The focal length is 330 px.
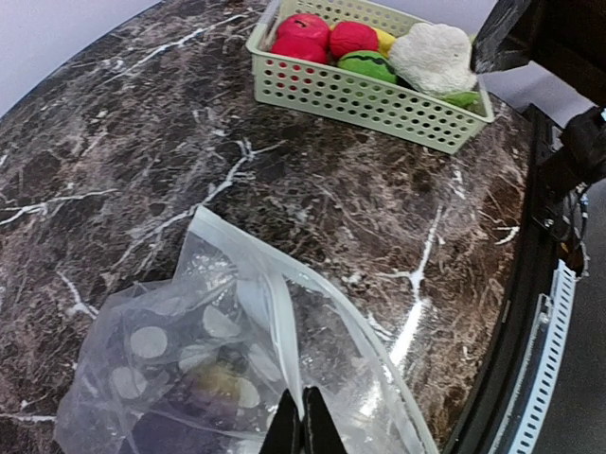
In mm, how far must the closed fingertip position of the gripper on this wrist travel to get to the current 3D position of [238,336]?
152

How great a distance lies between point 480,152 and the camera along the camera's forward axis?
1.326 ft

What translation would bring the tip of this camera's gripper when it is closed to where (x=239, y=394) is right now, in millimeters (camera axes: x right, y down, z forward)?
(-45, 74, 132)

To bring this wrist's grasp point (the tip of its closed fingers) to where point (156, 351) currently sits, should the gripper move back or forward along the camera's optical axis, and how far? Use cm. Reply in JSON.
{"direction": "forward", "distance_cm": 13.8}

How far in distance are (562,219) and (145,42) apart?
0.694m

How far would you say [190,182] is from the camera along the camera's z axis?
1.057 feet

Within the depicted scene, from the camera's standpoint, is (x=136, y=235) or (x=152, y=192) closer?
(x=136, y=235)

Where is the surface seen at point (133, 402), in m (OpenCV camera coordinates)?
(-0.134, 0.144, 0.220)

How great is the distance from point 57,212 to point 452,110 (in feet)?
1.470

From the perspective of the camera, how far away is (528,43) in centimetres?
11.4

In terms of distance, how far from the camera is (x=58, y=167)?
30.8 cm

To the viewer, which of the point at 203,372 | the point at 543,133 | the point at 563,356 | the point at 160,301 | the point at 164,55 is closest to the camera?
the point at 203,372

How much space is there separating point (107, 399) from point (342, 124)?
1.267 feet

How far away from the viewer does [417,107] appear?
329 millimetres

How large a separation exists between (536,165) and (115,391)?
0.610 meters

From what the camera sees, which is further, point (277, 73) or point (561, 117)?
point (561, 117)

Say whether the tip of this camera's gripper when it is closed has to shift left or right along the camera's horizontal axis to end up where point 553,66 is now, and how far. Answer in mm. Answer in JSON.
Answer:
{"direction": "right", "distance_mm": 137}

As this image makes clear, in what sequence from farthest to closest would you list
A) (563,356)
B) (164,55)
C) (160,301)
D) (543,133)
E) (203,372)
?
(543,133)
(164,55)
(563,356)
(160,301)
(203,372)

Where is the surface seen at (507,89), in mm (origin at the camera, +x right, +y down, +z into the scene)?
(425, -279, 514)

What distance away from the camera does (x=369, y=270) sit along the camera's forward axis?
0.309 m

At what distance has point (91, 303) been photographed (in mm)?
257

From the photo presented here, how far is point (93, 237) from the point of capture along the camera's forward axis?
11.13 inches

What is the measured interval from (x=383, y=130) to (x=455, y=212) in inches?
5.21

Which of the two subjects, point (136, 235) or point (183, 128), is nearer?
point (136, 235)

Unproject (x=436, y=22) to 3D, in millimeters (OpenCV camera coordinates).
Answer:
(274, -400, 502)

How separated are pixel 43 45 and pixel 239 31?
32.4cm

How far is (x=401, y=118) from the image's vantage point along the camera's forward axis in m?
0.354
